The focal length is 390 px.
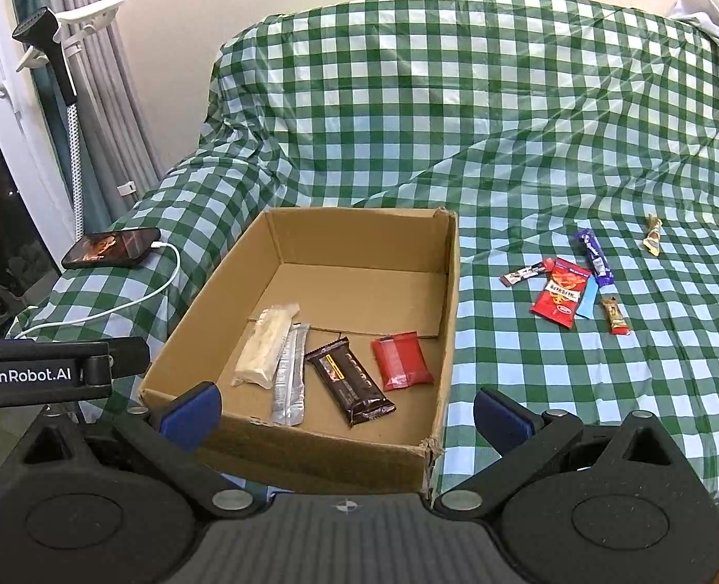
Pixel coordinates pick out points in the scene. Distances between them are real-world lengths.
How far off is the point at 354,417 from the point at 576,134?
671mm

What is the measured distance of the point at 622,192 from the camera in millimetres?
648

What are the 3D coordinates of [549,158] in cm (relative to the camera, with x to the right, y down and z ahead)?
(37.3, -26.1, 66.6)

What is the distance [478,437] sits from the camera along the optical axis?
0.387 meters

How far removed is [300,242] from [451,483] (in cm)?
40.9

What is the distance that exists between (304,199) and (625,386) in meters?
0.684

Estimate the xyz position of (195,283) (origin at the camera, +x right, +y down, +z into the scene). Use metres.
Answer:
(-0.241, -0.012, 0.536)

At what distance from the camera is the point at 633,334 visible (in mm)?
451

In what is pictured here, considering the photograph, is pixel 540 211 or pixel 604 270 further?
pixel 540 211

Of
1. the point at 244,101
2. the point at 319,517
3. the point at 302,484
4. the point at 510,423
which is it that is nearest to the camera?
the point at 319,517

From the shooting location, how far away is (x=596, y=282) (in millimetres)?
539

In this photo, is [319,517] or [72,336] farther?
[72,336]

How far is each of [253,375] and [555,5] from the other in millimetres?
873

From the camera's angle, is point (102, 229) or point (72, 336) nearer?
point (72, 336)

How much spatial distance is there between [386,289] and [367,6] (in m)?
0.587

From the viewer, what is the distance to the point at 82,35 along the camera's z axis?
55.4cm

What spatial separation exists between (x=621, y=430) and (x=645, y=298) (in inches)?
22.81

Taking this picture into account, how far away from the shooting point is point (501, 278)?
584mm

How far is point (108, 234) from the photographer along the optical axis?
0.499 meters

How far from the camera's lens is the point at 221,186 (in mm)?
657

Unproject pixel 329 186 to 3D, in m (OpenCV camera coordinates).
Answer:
(-0.063, -0.226, 0.809)

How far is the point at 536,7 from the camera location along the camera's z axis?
1.875ft

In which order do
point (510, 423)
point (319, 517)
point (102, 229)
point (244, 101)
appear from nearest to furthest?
1. point (319, 517)
2. point (510, 423)
3. point (244, 101)
4. point (102, 229)
